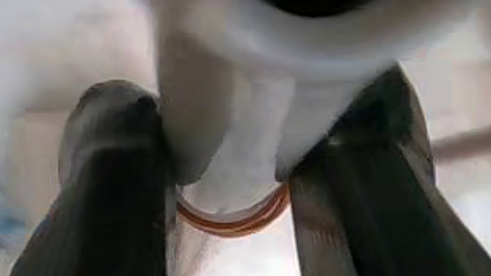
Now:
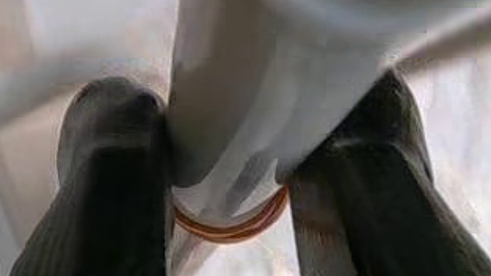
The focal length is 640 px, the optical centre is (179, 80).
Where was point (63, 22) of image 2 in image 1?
out of view
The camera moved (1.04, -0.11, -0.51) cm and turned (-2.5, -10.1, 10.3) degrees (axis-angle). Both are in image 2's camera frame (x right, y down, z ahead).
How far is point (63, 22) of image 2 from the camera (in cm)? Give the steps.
Same point in image 1: out of view, so can't triangulate
Depth by eye ≈ 82.4 cm
